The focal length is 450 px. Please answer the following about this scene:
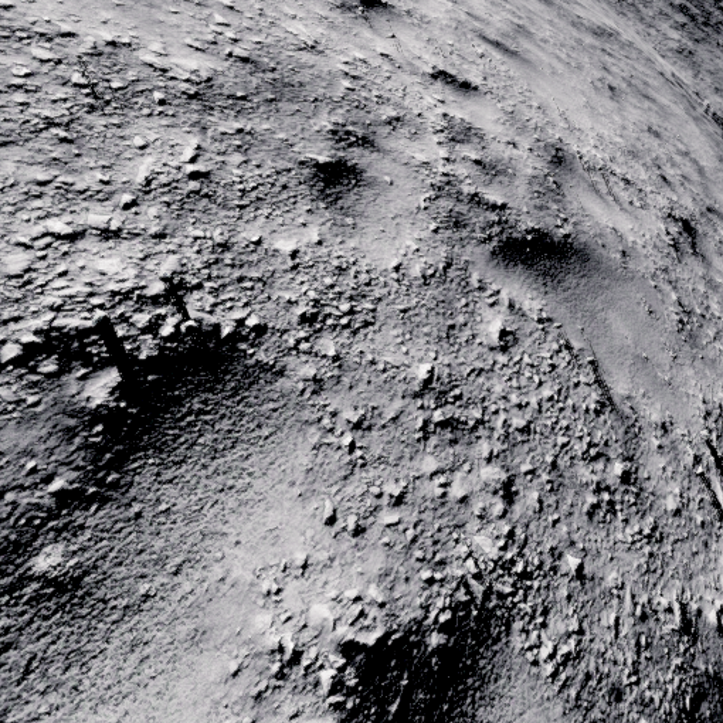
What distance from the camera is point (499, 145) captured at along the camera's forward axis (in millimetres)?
3404

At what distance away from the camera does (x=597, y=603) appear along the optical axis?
1638 mm

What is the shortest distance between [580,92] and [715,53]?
45.9 meters

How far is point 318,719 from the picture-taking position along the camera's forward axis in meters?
1.08

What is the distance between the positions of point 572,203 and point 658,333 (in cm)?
119

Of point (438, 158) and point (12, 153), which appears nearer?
point (12, 153)

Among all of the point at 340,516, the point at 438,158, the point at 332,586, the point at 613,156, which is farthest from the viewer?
the point at 613,156

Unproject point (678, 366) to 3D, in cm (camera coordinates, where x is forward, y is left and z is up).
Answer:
(297, -213, -3)

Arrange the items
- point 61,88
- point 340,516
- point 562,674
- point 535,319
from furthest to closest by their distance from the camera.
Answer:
point 535,319 > point 61,88 > point 562,674 > point 340,516

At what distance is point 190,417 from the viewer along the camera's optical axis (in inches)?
50.1

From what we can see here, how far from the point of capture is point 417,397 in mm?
1701

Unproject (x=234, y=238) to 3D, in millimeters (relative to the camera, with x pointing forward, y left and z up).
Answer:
(1674, 465, 453)

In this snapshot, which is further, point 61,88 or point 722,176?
point 722,176

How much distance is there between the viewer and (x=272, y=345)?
4.97 feet

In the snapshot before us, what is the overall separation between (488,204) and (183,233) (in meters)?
1.90

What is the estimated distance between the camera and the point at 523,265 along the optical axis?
2.58 metres

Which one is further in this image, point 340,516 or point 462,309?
point 462,309

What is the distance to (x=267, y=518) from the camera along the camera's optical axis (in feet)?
4.06

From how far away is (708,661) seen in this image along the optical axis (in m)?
1.78

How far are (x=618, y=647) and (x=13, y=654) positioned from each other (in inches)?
69.4

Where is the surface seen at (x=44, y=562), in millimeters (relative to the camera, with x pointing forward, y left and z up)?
(986, 663, -419)

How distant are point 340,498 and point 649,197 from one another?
533cm

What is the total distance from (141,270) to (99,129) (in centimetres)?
64
